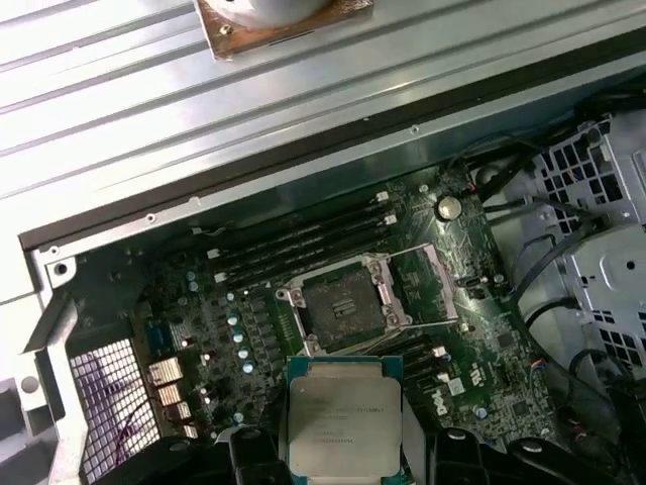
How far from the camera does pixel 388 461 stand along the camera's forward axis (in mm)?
152

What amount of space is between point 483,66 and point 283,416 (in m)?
0.371

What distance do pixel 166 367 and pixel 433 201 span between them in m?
0.258

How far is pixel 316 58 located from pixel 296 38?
0.089ft

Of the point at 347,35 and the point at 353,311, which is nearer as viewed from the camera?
the point at 353,311

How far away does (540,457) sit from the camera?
0.100 meters

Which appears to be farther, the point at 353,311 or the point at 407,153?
the point at 353,311

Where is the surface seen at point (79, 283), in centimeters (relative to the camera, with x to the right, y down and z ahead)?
(-12.9, 2.0, 21.3)

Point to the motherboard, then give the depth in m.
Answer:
(202, 303), 0.341 m

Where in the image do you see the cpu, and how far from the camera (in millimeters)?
(344, 424), 152 millimeters

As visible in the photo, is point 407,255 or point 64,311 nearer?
point 64,311

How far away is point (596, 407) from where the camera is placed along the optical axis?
1.094 ft

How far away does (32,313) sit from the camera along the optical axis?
0.637 feet

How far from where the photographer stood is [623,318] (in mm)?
315

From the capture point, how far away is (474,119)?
0.200 meters

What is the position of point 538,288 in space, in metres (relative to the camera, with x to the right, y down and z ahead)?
(0.196, 0.038, 0.359)

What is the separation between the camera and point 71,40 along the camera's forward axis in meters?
0.378

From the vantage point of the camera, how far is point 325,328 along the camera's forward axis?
33.8 centimetres

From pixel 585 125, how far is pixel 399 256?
170 mm
